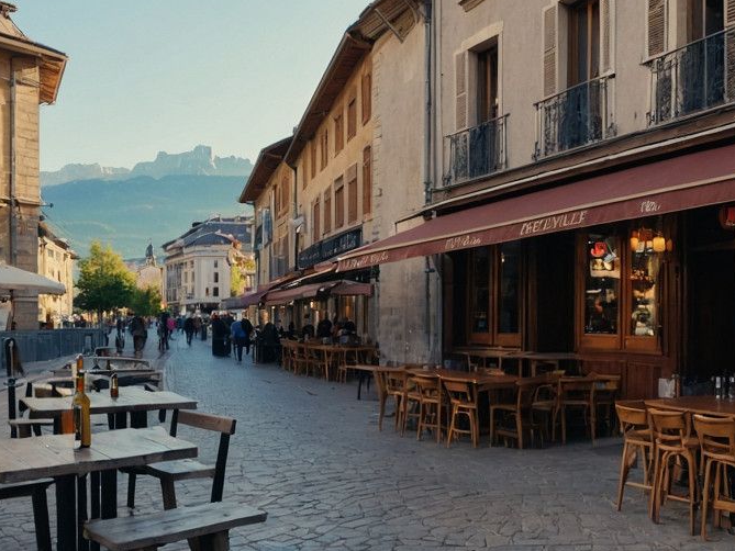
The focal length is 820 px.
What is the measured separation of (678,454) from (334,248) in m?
18.7

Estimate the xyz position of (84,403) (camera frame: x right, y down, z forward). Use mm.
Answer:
(-1372, 628, 4191)

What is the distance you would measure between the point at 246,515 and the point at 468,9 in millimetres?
12231

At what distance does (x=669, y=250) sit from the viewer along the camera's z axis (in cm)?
996

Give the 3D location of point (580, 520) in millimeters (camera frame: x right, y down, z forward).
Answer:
(1547, 1785, 5808)

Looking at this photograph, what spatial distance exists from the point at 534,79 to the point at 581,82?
975mm

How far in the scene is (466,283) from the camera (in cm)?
1467

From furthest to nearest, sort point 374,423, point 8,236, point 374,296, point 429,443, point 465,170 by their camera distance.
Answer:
point 8,236
point 374,296
point 465,170
point 374,423
point 429,443

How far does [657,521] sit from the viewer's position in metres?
5.67

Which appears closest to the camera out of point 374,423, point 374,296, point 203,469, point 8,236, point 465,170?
point 203,469

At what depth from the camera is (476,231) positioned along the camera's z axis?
1074cm

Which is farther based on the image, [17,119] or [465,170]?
[17,119]

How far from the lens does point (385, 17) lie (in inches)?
686

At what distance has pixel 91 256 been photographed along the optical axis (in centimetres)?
8172

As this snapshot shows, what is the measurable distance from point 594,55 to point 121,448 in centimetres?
951

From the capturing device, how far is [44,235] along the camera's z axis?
59.8 meters

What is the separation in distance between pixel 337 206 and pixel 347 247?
332 cm

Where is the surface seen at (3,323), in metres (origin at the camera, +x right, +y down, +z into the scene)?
(-12.73, 1.71, 30.66)

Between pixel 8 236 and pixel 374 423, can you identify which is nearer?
pixel 374 423

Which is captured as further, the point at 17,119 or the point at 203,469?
the point at 17,119

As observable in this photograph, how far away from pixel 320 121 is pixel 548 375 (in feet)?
67.3

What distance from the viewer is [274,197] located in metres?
42.5

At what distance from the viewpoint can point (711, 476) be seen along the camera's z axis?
18.9ft
